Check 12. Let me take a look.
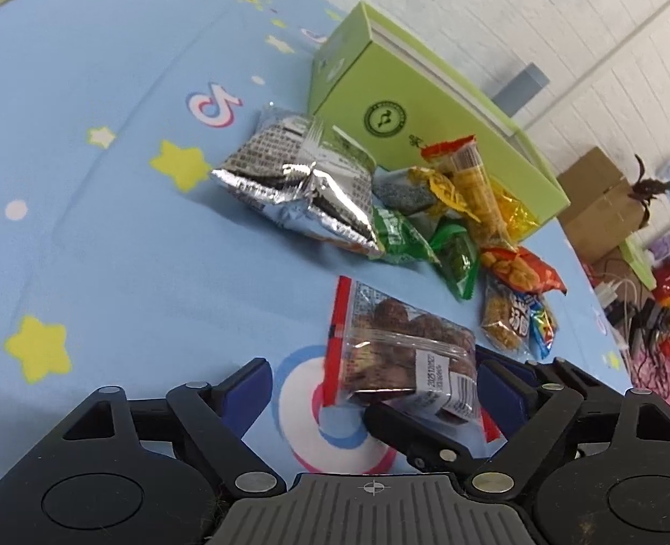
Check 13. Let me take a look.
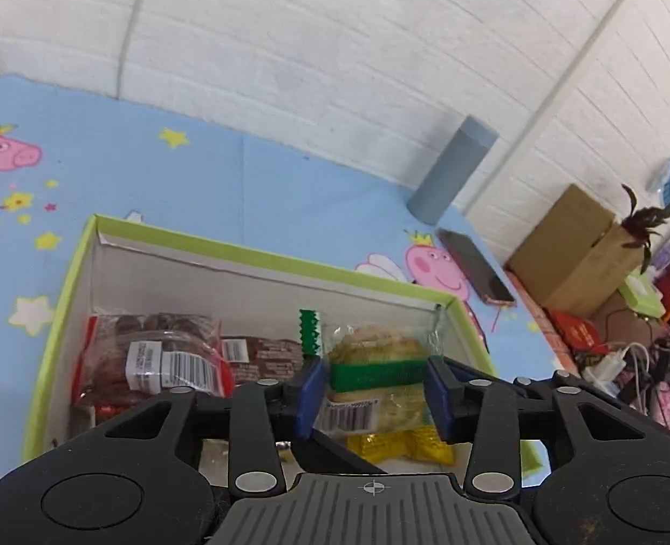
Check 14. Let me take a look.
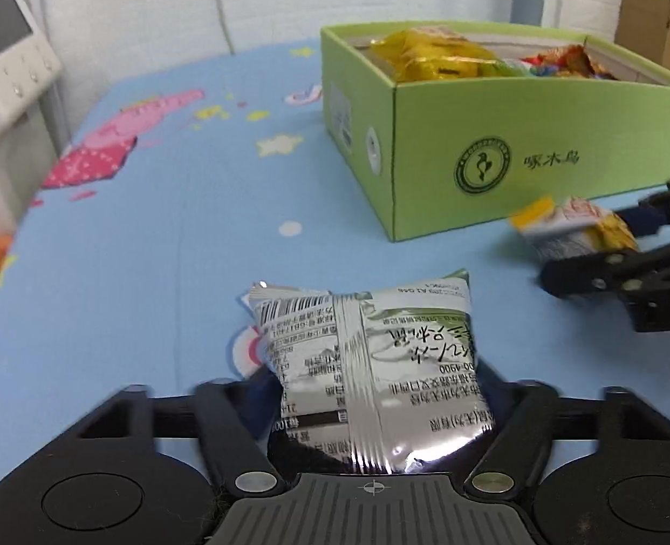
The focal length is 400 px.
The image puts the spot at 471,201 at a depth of 0.213 m.
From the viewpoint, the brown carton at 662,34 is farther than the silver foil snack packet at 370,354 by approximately 0.425 m.
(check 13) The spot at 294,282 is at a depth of 0.277 m.
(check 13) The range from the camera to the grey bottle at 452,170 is 0.592 m.
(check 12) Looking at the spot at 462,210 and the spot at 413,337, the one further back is the spot at 462,210.
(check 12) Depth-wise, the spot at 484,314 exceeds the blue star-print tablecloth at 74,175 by 0.140 m.
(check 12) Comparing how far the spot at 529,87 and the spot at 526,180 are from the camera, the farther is the spot at 529,87.
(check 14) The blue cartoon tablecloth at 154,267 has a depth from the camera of 0.225 m.
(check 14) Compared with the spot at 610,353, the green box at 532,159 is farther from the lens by 0.046 m.
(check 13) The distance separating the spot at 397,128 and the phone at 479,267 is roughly 0.261 m.
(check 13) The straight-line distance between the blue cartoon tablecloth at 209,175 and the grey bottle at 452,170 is 0.362 m.
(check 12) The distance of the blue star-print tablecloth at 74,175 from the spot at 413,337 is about 0.196 m.
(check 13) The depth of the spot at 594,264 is 0.747 m.
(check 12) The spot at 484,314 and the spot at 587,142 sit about 0.932 m from each other.
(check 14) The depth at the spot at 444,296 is 0.136 m.
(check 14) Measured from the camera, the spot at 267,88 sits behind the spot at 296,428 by 0.318 m.
